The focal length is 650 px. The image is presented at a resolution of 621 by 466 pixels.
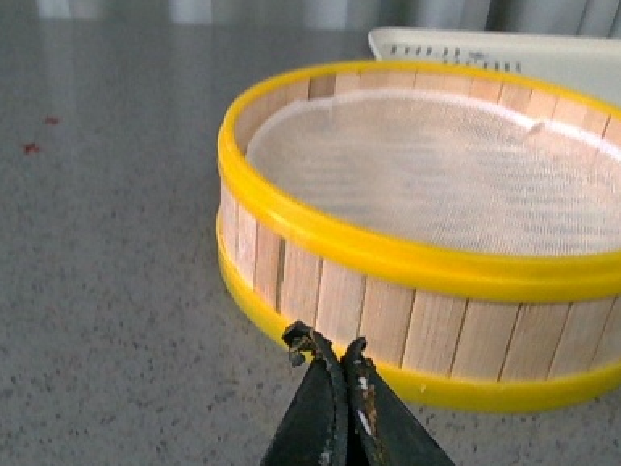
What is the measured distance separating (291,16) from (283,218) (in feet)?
1.798

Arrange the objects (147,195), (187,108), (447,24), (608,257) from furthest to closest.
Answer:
(447,24), (187,108), (147,195), (608,257)

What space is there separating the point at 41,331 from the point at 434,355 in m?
0.159

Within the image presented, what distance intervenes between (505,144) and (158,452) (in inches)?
10.59

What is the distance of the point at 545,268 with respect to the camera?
0.213m

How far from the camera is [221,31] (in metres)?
0.716

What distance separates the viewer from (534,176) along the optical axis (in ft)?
1.164

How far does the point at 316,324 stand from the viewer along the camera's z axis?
0.247 meters

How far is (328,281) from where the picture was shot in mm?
233

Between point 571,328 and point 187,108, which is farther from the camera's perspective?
point 187,108

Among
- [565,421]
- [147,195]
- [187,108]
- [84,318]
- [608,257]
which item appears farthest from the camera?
[187,108]

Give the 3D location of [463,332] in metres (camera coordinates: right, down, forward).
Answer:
(0.052, 0.034, 0.225)

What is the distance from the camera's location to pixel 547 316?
22.2cm

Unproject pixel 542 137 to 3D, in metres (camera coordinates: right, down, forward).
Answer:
(0.132, -0.054, 0.376)

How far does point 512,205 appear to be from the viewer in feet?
1.063

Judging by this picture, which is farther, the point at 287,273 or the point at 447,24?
the point at 447,24

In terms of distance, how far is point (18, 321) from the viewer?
10.45 inches

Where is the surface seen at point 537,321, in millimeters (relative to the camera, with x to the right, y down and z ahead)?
(77, 30, 223)

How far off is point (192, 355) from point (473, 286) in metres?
0.114

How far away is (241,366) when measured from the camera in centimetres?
25.4

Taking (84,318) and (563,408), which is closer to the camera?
(563,408)

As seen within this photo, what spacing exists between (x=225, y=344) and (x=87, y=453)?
72 millimetres

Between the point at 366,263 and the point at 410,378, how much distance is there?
0.159ft
